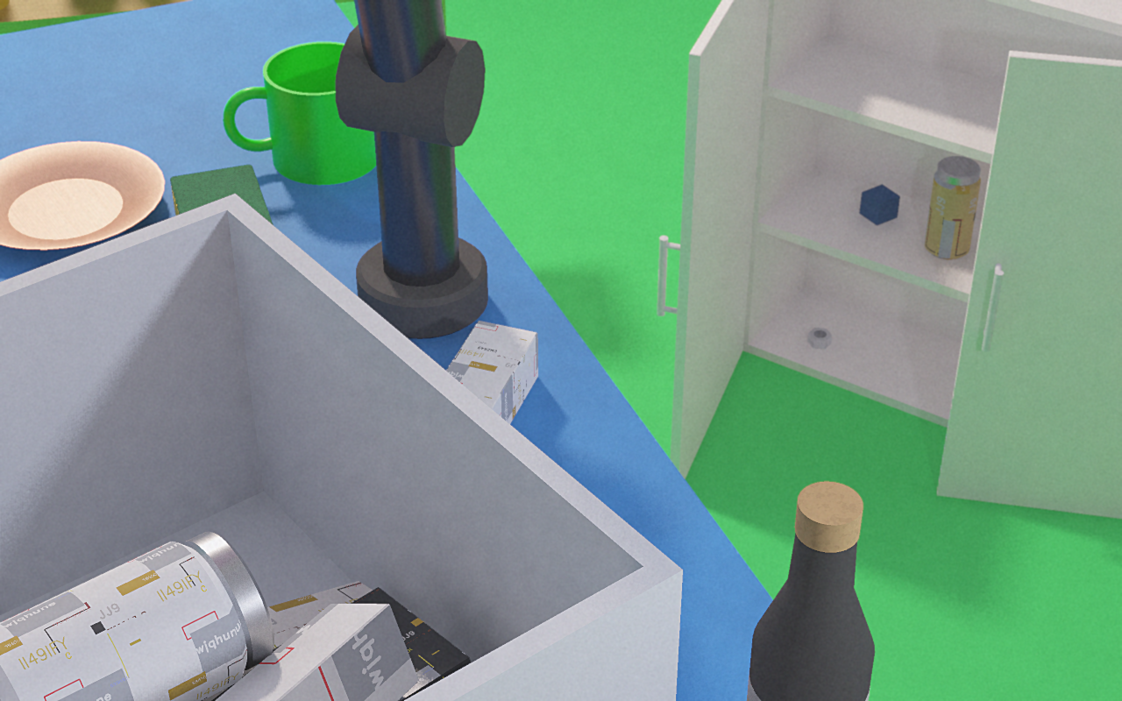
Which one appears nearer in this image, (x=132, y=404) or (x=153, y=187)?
(x=132, y=404)

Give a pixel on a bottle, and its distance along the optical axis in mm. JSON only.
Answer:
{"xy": [816, 610], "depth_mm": 865}

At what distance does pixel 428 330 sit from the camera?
4.336ft

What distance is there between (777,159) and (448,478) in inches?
71.87

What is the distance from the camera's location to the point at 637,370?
111.63 inches

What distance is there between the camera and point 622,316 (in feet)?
9.668

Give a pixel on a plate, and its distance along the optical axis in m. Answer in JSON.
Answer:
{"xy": [74, 194], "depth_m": 1.479}

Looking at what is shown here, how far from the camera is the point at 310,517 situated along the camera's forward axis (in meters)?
1.143

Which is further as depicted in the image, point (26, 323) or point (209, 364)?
point (209, 364)

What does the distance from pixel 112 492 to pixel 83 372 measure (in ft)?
0.308

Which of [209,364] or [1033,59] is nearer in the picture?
[209,364]

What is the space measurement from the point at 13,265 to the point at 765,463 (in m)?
1.463

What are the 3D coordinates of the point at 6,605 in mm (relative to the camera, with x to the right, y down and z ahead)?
(-333, 154, 1104)

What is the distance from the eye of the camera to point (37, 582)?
3.643 ft

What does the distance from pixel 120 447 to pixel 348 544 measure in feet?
0.486

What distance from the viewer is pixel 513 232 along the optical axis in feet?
10.306

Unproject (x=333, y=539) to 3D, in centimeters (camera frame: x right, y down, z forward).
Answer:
(-14.0, 11.6, 112.6)

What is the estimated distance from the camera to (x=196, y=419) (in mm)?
1127

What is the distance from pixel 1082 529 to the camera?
254.8cm
